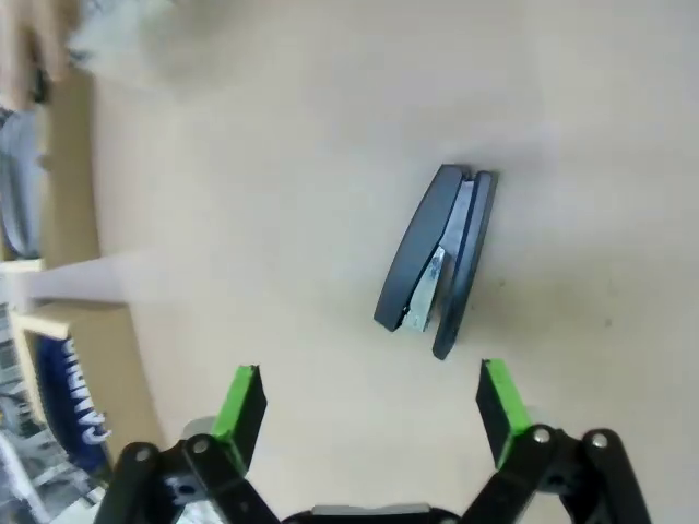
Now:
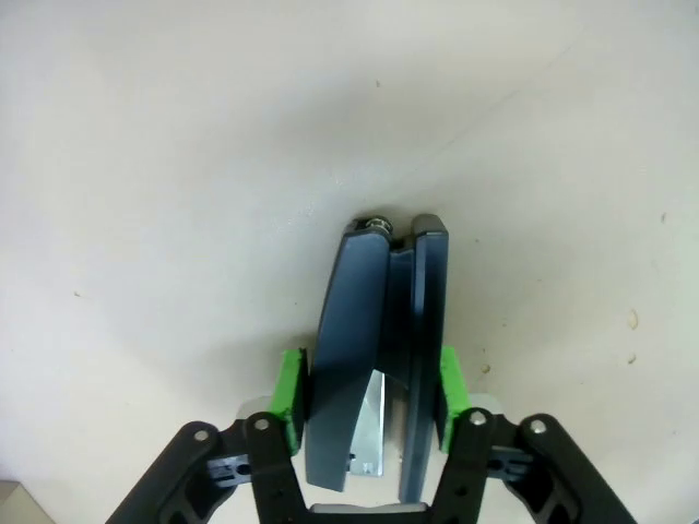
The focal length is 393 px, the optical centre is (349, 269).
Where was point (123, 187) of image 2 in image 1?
[323, 113]
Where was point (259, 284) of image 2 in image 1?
[386, 188]
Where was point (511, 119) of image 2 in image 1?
[551, 133]
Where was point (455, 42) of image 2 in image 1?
[529, 82]
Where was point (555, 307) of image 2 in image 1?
[556, 257]
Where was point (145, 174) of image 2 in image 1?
[339, 109]
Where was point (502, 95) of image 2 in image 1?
[549, 118]
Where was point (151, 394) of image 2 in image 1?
[290, 242]
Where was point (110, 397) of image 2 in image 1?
[259, 240]
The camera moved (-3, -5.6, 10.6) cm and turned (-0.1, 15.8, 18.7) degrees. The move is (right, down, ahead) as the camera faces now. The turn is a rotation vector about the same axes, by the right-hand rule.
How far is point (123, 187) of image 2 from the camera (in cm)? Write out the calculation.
Same point in image 1: (323, 113)
Lens distortion: too large to triangulate
Depth by eye ≈ 14.8 cm
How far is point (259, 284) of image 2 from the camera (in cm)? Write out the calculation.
Same point in image 1: (386, 188)
Lens distortion: small
With the camera's turn undone = (386, 188) rotated by (0.1, -15.8, -18.7) degrees = (250, 196)
Parallax in y = 196 − 284 = -88 px
Pixels from centre = 196 − 269 = -73 px
Depth = (focal length × move down − pixels from centre × move ahead) ÷ parallax = (393 × (-5.6) − (-73) × 10.6) ÷ (-88) = (-2200.8 − (-773.8)) ÷ (-88) = -1427 ÷ (-88) = 16.2 cm
